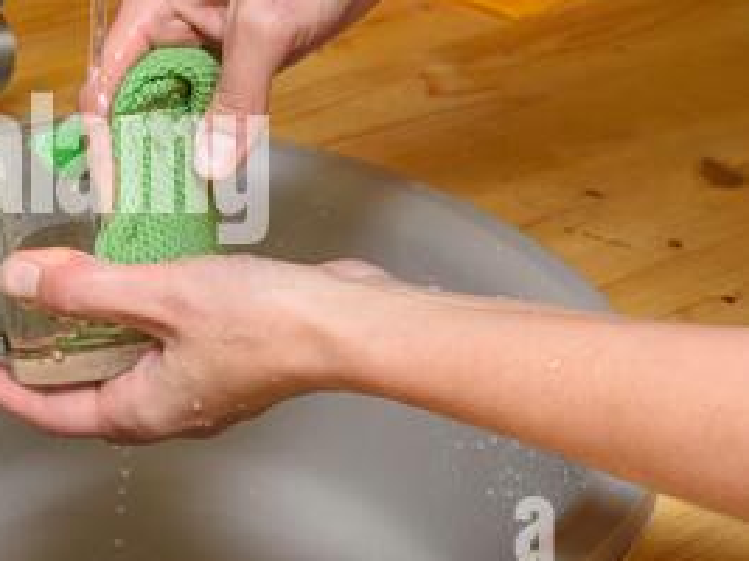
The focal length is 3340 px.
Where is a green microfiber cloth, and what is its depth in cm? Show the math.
Pixel: (152, 161)
Edge pixels: (147, 262), (158, 51)
Size in pixels = sqrt((158 - 147)^2 + (262 - 51)^2) = 211 px
True size: about 8.0 cm
Distance from the camera = focal length * true size / size in pixels = 3340 * 8.0 / 211 = 126.6 cm
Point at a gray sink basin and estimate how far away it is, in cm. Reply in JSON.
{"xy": [15, 486], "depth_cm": 155.3}
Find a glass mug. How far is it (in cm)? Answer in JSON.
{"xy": [7, 234], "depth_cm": 130.2}
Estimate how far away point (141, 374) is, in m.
1.236
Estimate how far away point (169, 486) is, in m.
1.575
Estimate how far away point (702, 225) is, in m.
1.497
